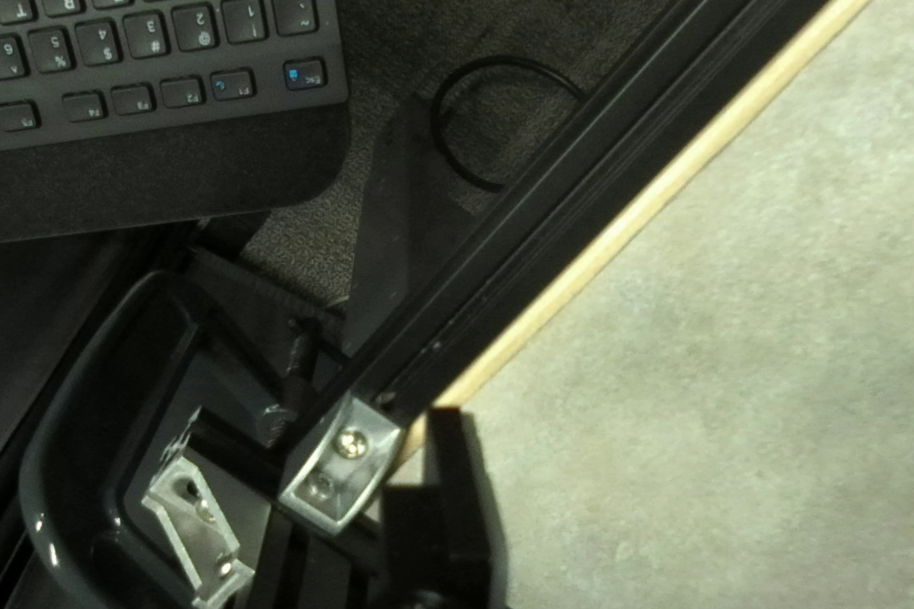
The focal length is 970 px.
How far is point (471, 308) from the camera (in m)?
0.25
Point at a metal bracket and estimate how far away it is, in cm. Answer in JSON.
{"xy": [345, 456], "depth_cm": 26.2}
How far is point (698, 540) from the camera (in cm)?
27.5
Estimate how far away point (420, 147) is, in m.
1.01
